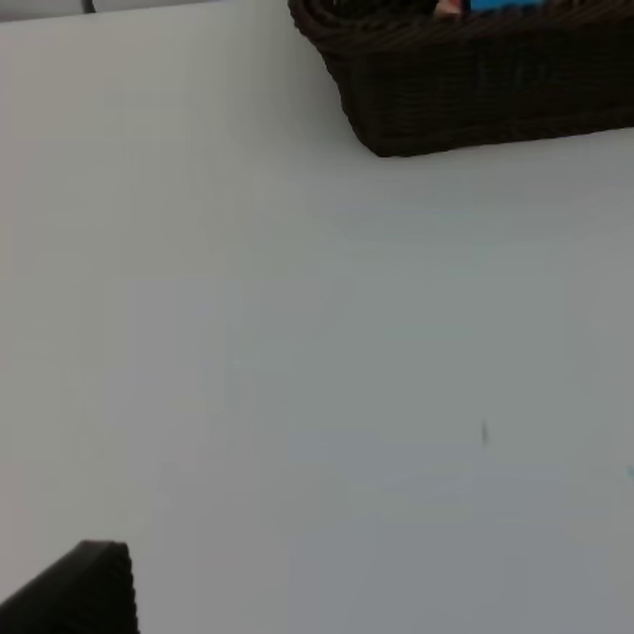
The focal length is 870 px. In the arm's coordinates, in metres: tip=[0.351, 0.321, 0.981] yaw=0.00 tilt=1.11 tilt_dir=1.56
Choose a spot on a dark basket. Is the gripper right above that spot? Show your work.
Dark basket: pixel (542, 78)
Spot straight below the gripper: below the picture
Offset right in the picture ~ 0.080 m
Offset up in the picture ~ 0.344 m
Picture right, in the arm's axes = (cos(yaw), sin(yaw)) = (cos(0.00), sin(0.00)) = (1.000, 0.000)
Picture up, in the arm's axes = (-sin(yaw), cos(yaw)) = (0.000, 1.000)
Move = offset right * picture right + offset up * picture up = 0.080 * (1.000, 0.000) + 0.344 * (0.000, 1.000) = (0.080, 0.344) m
Goal = tip + move = (0.351, 0.321) + (0.080, 0.344) = (0.431, 0.665) m
Distance to move = sqrt(0.080**2 + 0.344**2) = 0.353 m
Lined up (within 0.02 m)? 0.353 >= 0.02, so no
